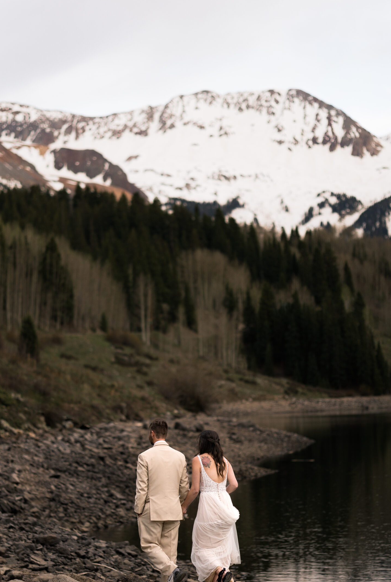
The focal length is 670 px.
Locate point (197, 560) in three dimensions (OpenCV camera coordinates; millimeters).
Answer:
(24, 3714, 9283)

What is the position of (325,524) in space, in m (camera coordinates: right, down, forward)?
(4.50, 8.05, 23.26)

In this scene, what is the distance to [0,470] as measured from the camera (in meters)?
21.9

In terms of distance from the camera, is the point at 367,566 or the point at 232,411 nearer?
the point at 367,566

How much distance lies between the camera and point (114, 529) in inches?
838

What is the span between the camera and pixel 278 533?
21868 millimetres

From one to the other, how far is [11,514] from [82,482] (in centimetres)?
668

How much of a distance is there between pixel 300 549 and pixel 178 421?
25497mm

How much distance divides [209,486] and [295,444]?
35479mm

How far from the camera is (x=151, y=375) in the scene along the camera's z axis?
69.4 m

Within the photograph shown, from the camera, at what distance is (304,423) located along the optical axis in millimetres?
59206

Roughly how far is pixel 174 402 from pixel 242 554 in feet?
127

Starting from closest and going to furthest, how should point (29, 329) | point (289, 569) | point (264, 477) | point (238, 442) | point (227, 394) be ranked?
point (289, 569) < point (264, 477) < point (238, 442) < point (29, 329) < point (227, 394)

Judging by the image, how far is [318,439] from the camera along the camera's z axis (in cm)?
4673

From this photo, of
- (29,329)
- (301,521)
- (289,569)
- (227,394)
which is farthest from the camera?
(227,394)

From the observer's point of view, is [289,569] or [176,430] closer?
[289,569]

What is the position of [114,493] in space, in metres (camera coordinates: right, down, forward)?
(-2.99, 7.46, 24.74)

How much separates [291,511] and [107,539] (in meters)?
8.16

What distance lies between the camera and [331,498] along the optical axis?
2741cm

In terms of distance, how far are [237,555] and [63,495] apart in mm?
14050

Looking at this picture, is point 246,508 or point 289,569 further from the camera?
point 246,508

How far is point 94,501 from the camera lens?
23121 millimetres

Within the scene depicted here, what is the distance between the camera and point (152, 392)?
193 feet
